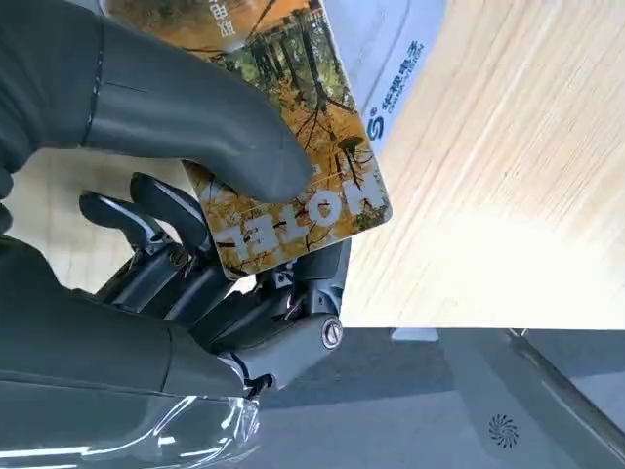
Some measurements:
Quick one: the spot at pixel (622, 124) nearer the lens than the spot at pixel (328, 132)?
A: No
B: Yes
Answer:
A
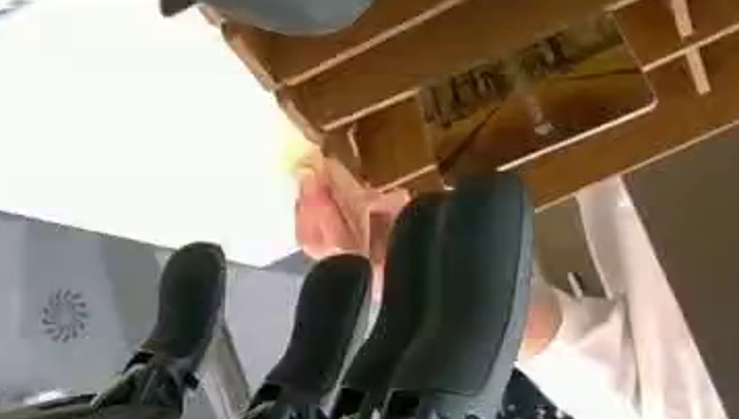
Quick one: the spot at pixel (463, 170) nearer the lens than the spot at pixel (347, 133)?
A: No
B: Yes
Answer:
B
